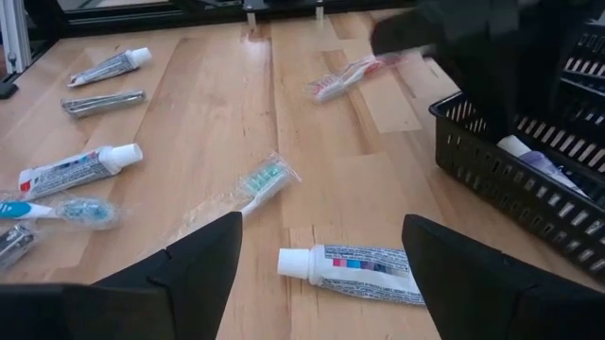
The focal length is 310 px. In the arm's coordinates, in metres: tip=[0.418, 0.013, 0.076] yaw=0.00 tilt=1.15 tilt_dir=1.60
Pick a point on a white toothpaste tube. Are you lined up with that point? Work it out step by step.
White toothpaste tube: pixel (364, 272)
Where the gripper would land, going straight down: (328, 318)
Offset right in the picture ≈ 0.021 m
Offset up in the picture ≈ 0.019 m
Picture right, in the arm's axes = (cos(yaw), sin(yaw)) = (cos(0.00), sin(0.00)) = (1.000, 0.000)
Picture up, in the arm's axes = (-sin(yaw), cos(yaw)) = (0.000, 1.000)
Move = offset right × picture right + offset up × picture up = 0.021 × (1.000, 0.000) + 0.019 × (0.000, 1.000) = (0.021, 0.019) m
Goal = tip + move = (0.418, 0.013) + (0.021, 0.019) = (0.439, 0.032) m
Distance to move = √(0.021² + 0.019²) = 0.028 m
Lined up (within 0.02 m)? 0.028 ≥ 0.02, so no
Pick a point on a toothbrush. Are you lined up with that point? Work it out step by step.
Toothbrush: pixel (274, 175)
Where the gripper would land, going straight down: (328, 318)
Offset right in the picture ≈ -0.034 m
Offset up in the picture ≈ 0.098 m
Picture right, in the arm's axes = (cos(yaw), sin(yaw)) = (cos(0.00), sin(0.00)) = (1.000, 0.000)
Picture up, in the arm's axes = (-sin(yaw), cos(yaw)) = (0.000, 1.000)
Move = offset right × picture right + offset up × picture up = -0.034 × (1.000, 0.000) + 0.098 × (0.000, 1.000) = (-0.034, 0.098) m
Goal = tip + move = (0.418, 0.013) + (-0.034, 0.098) = (0.384, 0.111) m
Distance to move = √((-0.034)² + 0.098²) = 0.104 m
Lined up (within 0.02 m)? 0.104 ≥ 0.02, so no
